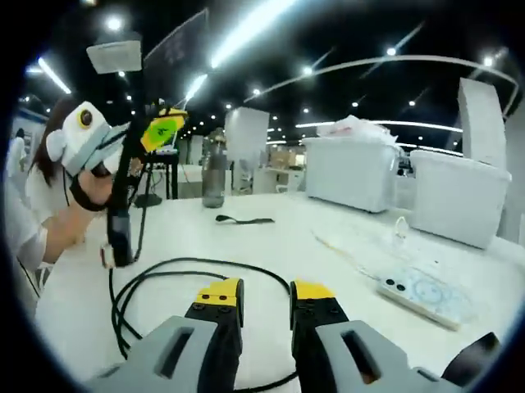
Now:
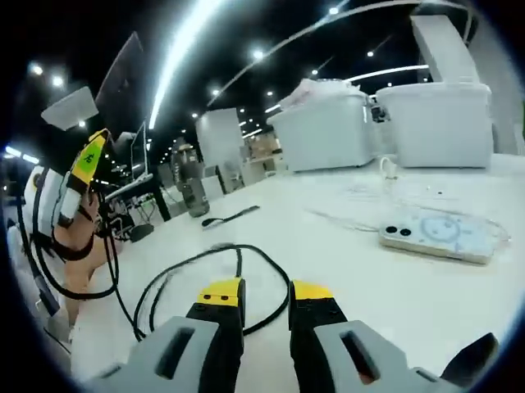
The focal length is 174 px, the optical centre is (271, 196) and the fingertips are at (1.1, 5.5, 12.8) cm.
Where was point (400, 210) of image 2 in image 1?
[401, 267]
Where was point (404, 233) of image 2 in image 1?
[399, 288]
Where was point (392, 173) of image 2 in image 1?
[403, 233]
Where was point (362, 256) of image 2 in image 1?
[361, 297]
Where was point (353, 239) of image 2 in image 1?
[353, 279]
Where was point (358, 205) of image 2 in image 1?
[365, 251]
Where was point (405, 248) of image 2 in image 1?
[396, 300]
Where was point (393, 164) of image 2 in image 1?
[406, 225]
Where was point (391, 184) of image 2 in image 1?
[399, 242]
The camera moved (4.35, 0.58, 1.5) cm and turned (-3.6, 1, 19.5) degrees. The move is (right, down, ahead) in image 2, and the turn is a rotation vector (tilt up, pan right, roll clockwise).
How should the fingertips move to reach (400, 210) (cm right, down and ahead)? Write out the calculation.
In image 1: (401, 267)
Lens distortion: too large to triangulate
Depth by eye ≈ 18.9 cm
Right of the camera ≈ 17.7 cm
Down from the camera ≈ 1.9 cm
Offset = (right, down, depth) − fingertips = (17.7, 1.9, 18.9) − (1.1, 5.5, 12.8) = (16.6, -3.6, 6.1) cm
Between the fingers? no
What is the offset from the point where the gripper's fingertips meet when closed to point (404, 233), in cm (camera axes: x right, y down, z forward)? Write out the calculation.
In image 1: (399, 288)
Lens distortion: too large to triangulate
Depth by eye ≈ 14.1 cm
Right of the camera ≈ 14.1 cm
Down from the camera ≈ 3.9 cm
Offset = (right, down, depth) − fingertips = (14.1, 3.9, 14.1) − (1.1, 5.5, 12.8) = (13.0, -1.6, 1.3) cm
Between the fingers? no
